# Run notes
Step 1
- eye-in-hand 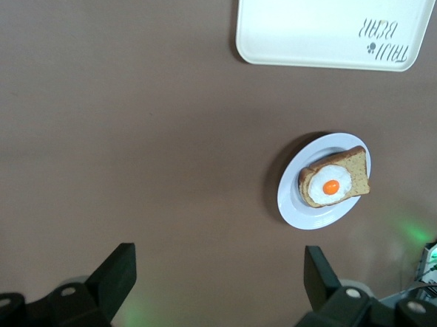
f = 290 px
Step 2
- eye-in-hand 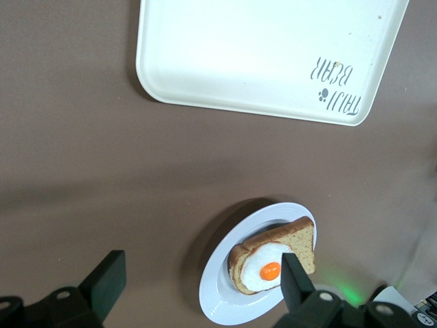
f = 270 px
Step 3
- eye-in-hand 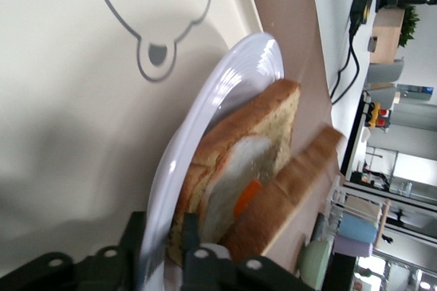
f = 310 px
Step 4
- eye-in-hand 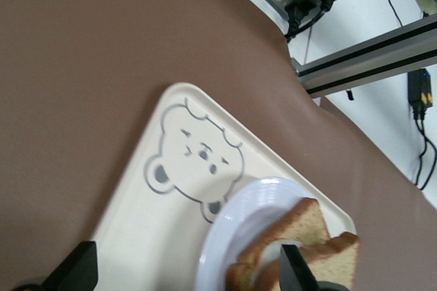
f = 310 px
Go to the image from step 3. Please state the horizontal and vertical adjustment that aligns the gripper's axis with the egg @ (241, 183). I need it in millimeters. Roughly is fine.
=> Right: 48 mm, up: 21 mm
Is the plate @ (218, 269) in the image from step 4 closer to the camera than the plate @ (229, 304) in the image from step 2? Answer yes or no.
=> Yes
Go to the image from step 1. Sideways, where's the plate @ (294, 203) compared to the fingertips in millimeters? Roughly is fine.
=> Right: 123 mm
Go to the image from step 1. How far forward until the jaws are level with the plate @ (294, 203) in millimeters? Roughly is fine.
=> 415 mm
